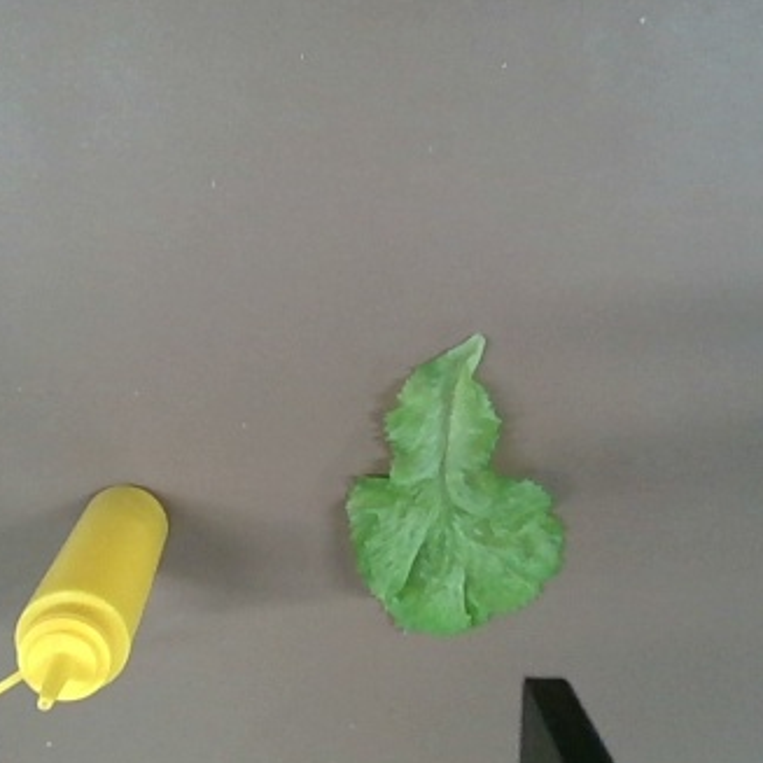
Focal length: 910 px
After mirroring the image horizontally, which of the two has the larger x coordinate, the leaf or the yellow squeeze bottle at (x=78, y=621)?
Answer: the yellow squeeze bottle
Seen from the reverse side of a transparent slide of this photo, which side of the yellow squeeze bottle at (x=78, y=621) is the leaf on: left or right?
Answer: left
